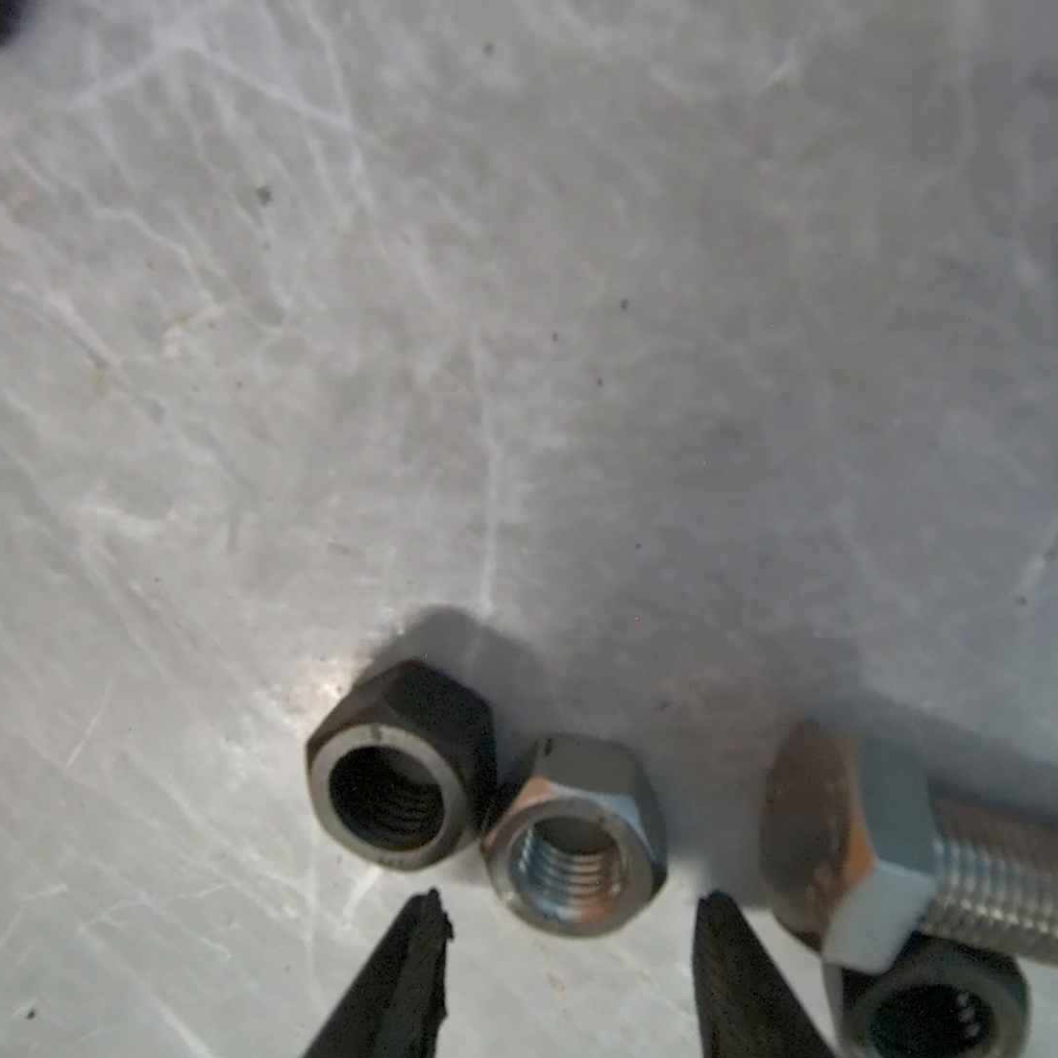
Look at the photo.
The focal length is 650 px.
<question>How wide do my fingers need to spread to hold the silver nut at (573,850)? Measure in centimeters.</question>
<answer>2.3 centimeters</answer>
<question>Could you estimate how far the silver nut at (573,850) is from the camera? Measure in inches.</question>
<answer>3.9 inches</answer>
